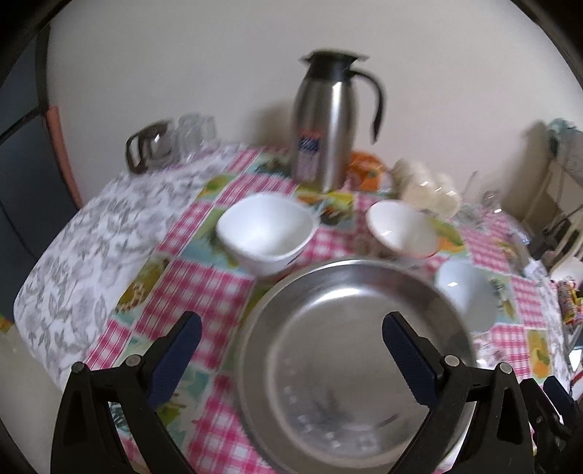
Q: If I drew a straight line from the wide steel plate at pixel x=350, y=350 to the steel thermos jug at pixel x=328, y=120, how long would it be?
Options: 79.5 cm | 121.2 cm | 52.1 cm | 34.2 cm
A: 34.2 cm
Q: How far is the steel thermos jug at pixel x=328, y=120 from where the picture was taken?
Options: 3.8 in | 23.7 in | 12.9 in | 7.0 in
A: 12.9 in
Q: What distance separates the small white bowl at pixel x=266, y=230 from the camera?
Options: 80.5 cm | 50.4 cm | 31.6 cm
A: 31.6 cm
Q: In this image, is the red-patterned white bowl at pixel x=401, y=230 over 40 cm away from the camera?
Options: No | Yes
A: No
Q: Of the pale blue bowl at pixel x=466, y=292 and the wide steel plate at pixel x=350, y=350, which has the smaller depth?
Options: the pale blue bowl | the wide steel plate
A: the wide steel plate
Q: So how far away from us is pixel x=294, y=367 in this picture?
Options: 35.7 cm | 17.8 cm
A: 17.8 cm
